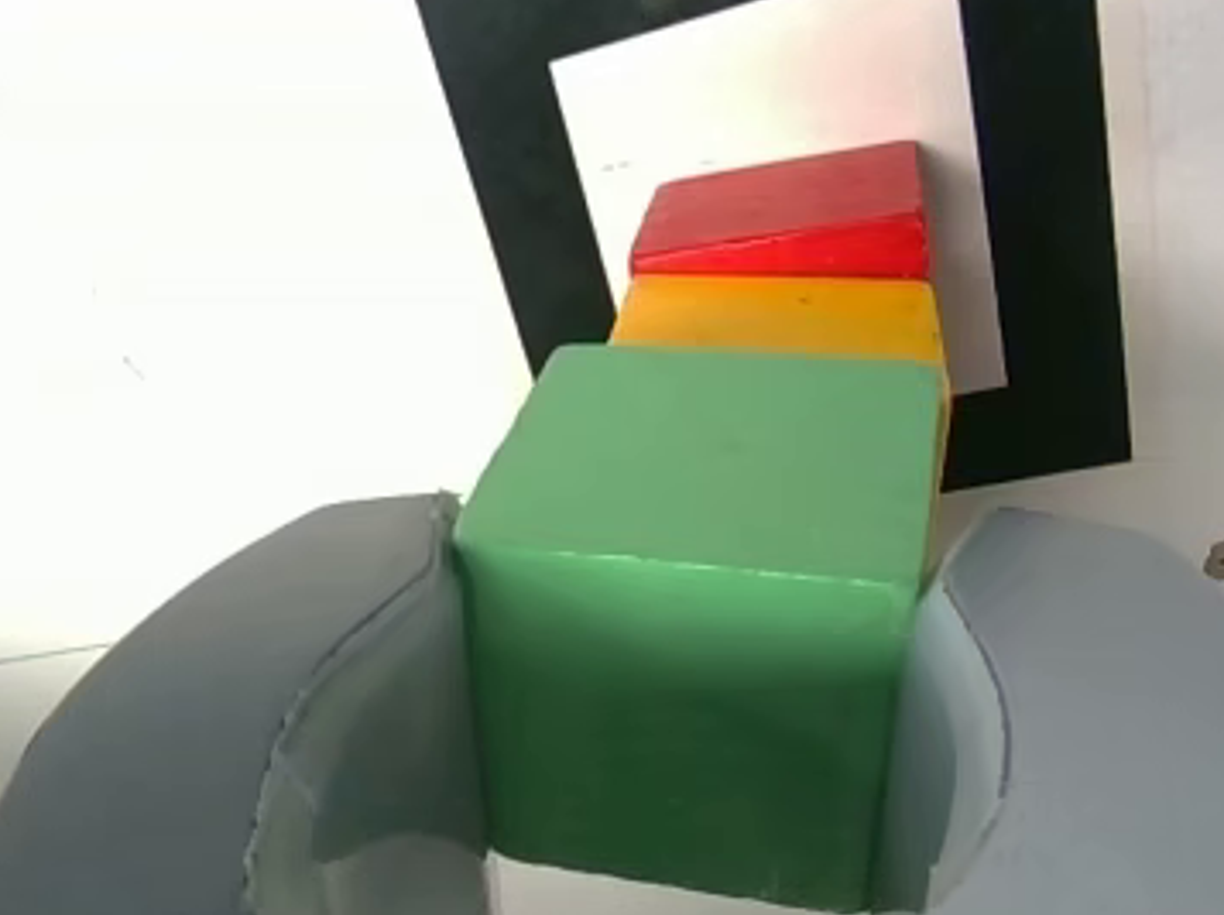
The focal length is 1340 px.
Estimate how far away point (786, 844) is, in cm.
11.4
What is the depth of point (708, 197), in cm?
20.6
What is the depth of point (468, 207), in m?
0.229
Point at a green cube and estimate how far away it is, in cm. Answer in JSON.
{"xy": [694, 522], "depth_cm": 10.8}
